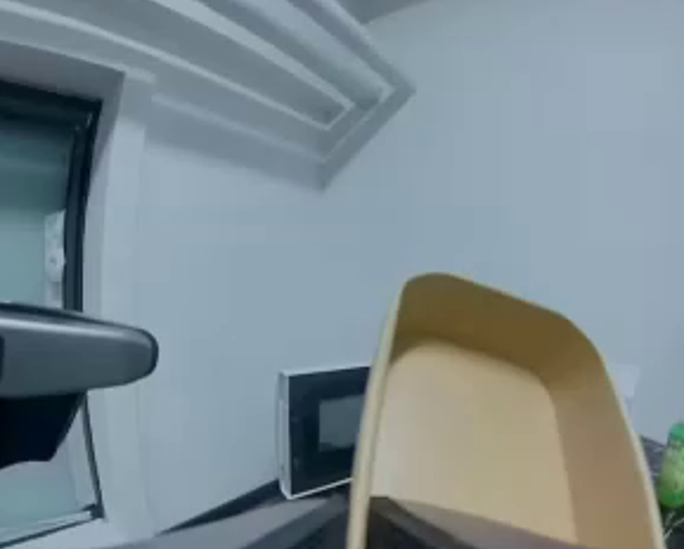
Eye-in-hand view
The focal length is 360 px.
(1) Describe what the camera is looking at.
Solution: The view is of a pale-walled room with molding along the top of the wall and a dark-framed window or door on the left. A tan, open tray-like bin is held up in front, partly hiding a boxy appliance with a dark front. A bit of something green shows at the right edge.
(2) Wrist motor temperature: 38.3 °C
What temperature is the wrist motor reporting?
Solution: The wrist motor is reporting 38.3 °C.
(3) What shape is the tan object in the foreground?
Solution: It is a roughly rectangular open tray with rounded corners and raised sides.
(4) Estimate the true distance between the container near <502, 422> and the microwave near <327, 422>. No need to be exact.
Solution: About 0.54 m
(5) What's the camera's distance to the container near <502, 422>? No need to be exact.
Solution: About 0.15 m
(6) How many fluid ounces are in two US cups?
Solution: 16 fluid ounces
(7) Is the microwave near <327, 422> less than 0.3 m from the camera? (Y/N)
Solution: N
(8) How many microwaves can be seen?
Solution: Just one
